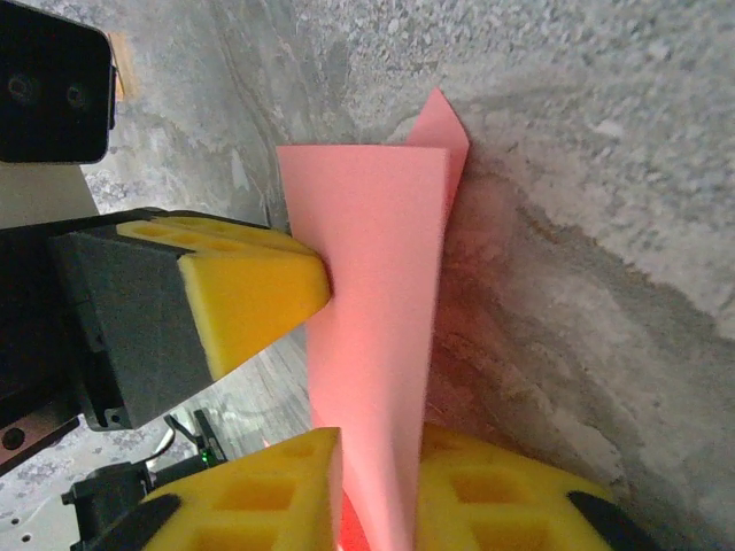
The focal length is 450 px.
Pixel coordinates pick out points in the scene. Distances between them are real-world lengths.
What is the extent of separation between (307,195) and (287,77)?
3.6 cm

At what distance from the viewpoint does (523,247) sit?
7.1 cm

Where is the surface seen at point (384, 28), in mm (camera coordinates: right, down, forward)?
(3, -48, 87)

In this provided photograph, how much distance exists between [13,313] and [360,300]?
93mm

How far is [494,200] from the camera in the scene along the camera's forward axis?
7.4cm

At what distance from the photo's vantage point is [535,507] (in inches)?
2.37

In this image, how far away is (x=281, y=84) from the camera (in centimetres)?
13.3

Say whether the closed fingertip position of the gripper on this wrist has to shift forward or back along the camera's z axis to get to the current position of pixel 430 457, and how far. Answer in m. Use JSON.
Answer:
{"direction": "back", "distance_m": 0.018}

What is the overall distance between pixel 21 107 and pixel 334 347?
0.111m

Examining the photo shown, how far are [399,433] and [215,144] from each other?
0.566 ft

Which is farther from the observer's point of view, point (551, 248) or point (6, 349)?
point (6, 349)

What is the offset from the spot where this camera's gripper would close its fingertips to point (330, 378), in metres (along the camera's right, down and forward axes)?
(-0.013, -0.004, 0.043)

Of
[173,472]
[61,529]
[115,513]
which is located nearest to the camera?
[61,529]

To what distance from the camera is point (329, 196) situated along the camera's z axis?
0.110 metres

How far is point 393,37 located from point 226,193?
14.8cm

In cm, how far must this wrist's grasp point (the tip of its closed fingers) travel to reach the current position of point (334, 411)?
4.5

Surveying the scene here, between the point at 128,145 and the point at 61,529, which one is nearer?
the point at 61,529

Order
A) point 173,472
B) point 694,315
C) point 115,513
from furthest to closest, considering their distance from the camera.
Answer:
point 173,472 > point 115,513 > point 694,315

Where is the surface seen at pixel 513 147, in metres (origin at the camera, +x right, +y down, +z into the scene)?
(0.022, -0.020, 0.068)

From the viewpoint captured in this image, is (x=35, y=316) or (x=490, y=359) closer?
(x=490, y=359)

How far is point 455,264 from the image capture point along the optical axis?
86 mm

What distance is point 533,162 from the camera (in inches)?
2.60

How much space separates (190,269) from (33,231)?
5.3 centimetres

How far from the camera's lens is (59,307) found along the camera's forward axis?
0.128 meters

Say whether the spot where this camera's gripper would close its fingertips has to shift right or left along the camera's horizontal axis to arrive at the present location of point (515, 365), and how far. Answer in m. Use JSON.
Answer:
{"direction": "right", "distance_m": 0.025}

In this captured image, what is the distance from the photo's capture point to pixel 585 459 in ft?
0.233

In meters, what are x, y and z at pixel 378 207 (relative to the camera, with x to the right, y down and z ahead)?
(0.002, -0.013, 0.086)
